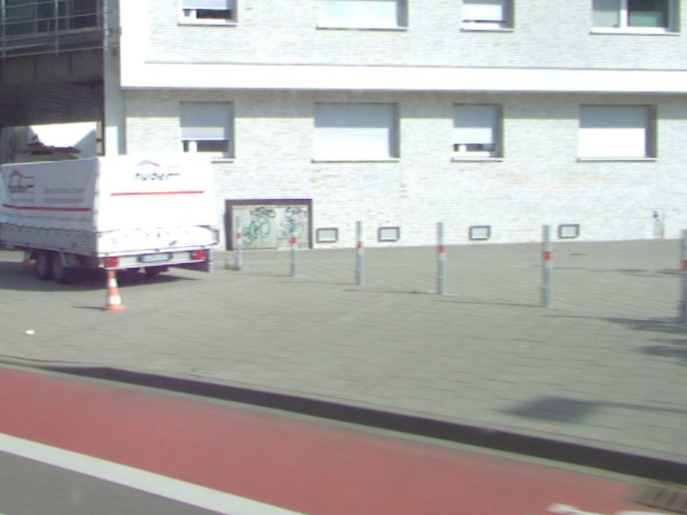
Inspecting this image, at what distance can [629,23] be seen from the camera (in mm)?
22311

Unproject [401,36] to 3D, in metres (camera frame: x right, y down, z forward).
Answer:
(1.34, -5.27, 20.05)

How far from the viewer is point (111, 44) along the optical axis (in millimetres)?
18458

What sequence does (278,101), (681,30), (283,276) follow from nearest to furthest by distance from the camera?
(283,276) < (278,101) < (681,30)

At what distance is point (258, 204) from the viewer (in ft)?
65.5

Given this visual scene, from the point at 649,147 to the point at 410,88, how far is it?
718cm

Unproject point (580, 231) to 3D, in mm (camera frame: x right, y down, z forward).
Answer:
(6021, -713, 22471)

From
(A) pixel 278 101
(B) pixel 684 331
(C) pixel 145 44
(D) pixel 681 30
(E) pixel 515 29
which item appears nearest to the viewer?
(B) pixel 684 331

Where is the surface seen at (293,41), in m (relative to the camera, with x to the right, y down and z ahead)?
(-1.23, -5.02, 19.19)

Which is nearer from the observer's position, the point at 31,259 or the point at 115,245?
the point at 115,245

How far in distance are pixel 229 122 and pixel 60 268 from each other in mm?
7562

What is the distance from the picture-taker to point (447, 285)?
1225cm

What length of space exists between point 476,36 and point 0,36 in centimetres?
1227

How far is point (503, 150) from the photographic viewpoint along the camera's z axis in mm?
21727

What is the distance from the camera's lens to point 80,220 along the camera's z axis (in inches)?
479

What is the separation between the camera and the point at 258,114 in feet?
64.1

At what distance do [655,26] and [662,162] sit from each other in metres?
3.43

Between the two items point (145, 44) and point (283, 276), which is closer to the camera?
point (283, 276)

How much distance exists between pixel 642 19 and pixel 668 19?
92 centimetres

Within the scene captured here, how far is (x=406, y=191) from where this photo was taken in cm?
2089

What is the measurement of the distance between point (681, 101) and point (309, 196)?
10532mm

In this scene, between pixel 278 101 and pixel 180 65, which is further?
pixel 278 101

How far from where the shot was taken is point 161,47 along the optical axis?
18.2 metres
